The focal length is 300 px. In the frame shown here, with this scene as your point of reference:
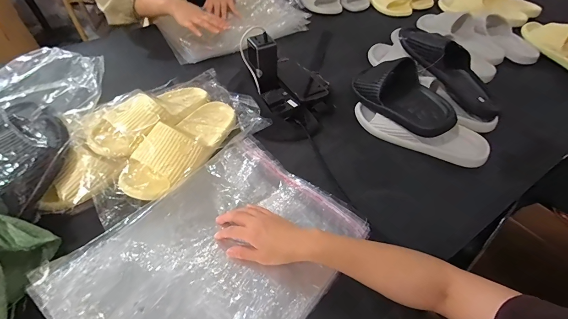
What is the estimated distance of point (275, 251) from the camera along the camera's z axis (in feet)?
1.385

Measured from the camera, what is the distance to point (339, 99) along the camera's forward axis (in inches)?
27.35

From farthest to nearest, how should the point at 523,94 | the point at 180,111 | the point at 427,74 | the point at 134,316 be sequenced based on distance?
the point at 523,94 → the point at 427,74 → the point at 180,111 → the point at 134,316

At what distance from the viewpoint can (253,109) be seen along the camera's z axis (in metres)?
0.630

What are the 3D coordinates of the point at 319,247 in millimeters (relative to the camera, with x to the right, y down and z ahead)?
(50, 124, 414)

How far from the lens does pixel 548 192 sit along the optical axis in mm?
963

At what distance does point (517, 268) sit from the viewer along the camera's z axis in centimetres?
115.7

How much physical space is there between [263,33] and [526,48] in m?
0.764

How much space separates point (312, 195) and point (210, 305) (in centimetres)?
22.9

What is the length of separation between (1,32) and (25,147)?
205.9 cm

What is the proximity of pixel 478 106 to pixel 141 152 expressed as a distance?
2.253 ft

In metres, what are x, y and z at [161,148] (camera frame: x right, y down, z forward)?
(-0.211, -0.018, 0.506)

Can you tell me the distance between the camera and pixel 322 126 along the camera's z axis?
62.8 centimetres

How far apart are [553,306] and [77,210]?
0.663m

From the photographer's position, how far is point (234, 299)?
0.409 metres

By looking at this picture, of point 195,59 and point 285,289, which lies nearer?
point 285,289

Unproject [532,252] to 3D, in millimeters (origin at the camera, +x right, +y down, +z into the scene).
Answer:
(925, 349, 1102)

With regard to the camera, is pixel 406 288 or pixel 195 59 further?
pixel 195 59

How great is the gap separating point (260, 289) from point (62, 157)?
39.1 centimetres

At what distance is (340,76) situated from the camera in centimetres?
90.0

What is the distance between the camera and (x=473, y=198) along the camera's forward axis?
54.4cm

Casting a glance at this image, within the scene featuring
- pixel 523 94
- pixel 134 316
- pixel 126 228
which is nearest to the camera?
pixel 134 316
